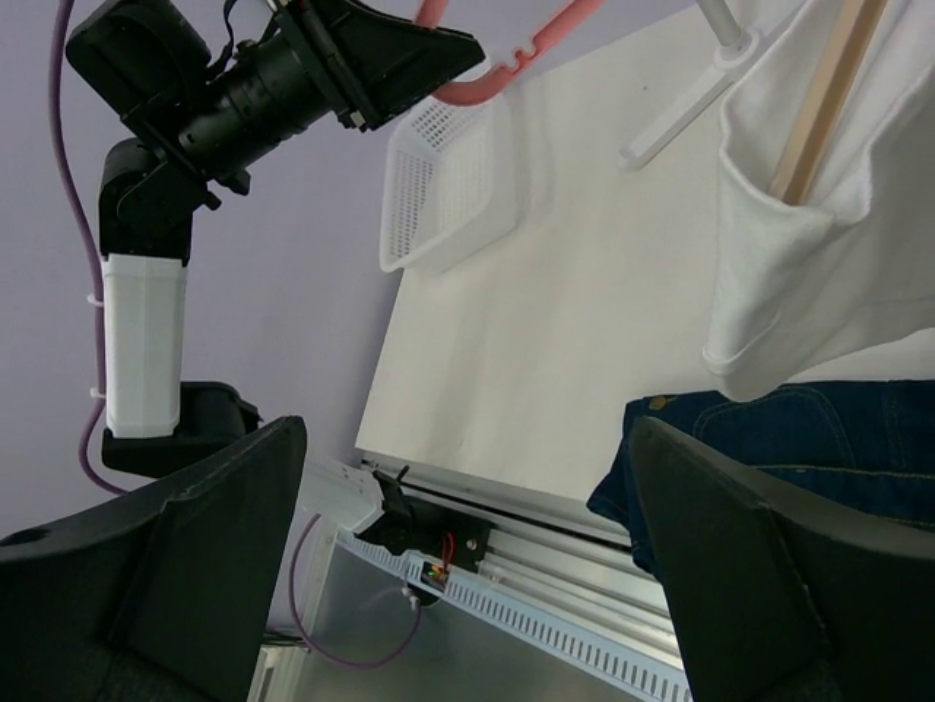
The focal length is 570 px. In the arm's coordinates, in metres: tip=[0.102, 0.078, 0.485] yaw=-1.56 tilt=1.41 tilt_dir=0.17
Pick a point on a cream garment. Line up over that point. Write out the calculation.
Cream garment: pixel (826, 278)
Going straight down, the gripper lands at: (899, 574)
Offset right in the image ≈ 0.067 m, after correcting for the viewing angle (in raw pixels, the point is left of the landing spot)
Offset up in the image ≈ 0.086 m
Image right, in the arm's axes = (cos(yaw), sin(yaw)) = (cos(-1.56), sin(-1.56)) = (0.011, -1.000)
Image up, in the arm's axes = (-sin(yaw), cos(yaw)) = (1.000, 0.011)
Move = offset right · image right + offset up · image up = 0.067 · (0.011, -1.000) + 0.086 · (1.000, 0.011) = (0.087, -0.066) m
New position = tip + move = (0.102, 0.078) + (0.087, -0.066) = (0.189, 0.012) m
Length of the move = √(0.087² + (-0.066)²) = 0.109 m
Lined up before moving (within 0.02 m)? 0.109 ≥ 0.02, so no
